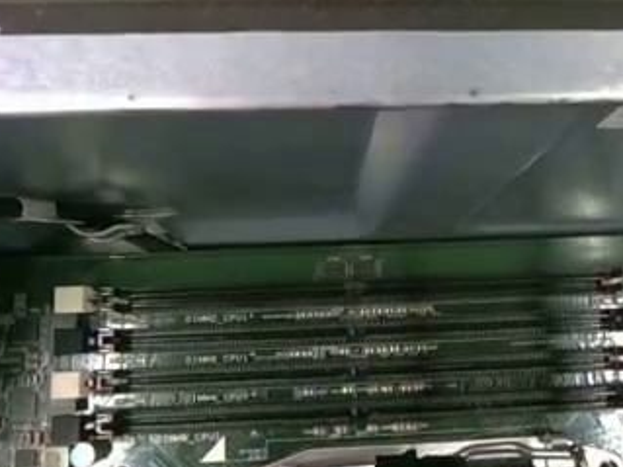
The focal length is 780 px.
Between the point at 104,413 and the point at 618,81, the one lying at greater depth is the point at 104,413.
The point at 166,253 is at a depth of 8 inches.
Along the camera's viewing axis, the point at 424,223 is 8 inches out.
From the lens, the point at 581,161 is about 5 inches away.
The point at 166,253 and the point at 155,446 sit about 2 inches from each other.
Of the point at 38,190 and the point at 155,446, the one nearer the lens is the point at 38,190.
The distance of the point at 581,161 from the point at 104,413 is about 5 inches.
